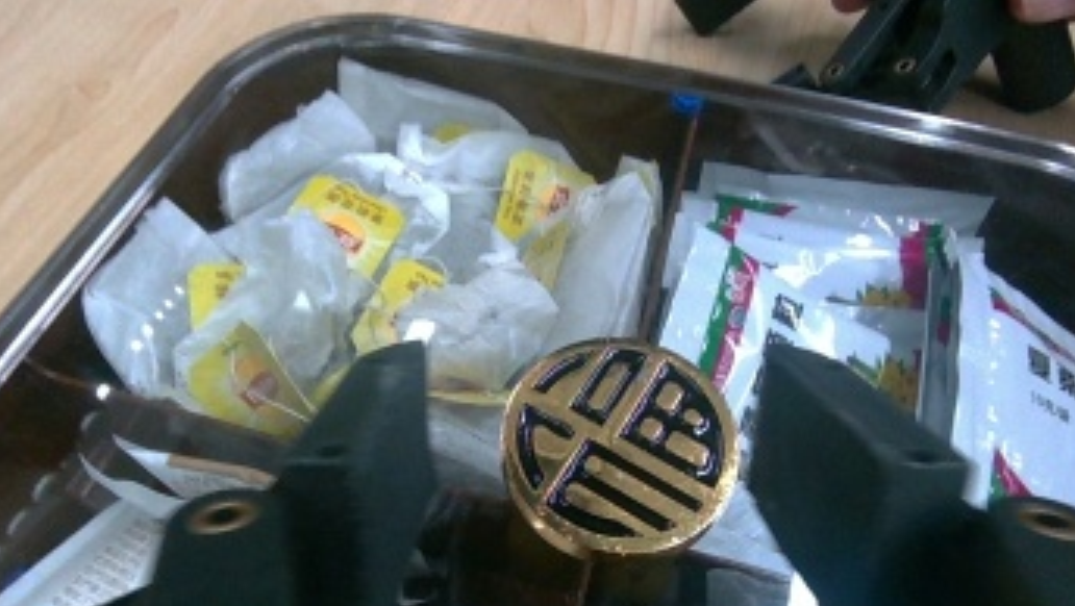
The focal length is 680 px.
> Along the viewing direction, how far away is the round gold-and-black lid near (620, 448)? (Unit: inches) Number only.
3.6
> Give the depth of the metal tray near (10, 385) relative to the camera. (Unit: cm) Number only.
13.7
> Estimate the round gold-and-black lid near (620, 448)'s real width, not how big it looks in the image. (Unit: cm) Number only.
3.2
